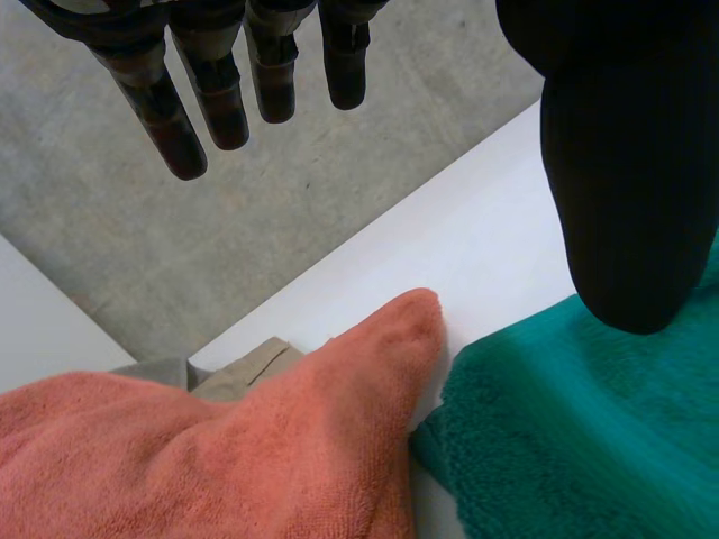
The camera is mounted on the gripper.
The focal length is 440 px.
- the beige garment seen at (243, 371) depth value: 42 centimeters.
- pixel (154, 180) depth value: 59 centimeters.
- the orange towel seen at (225, 448) depth value: 25 centimeters.
- pixel (408, 392) depth value: 24 centimeters.
- pixel (99, 319) depth value: 63 centimeters.
- pixel (265, 334) depth value: 55 centimeters.
- pixel (91, 391) depth from viewpoint: 31 centimeters.
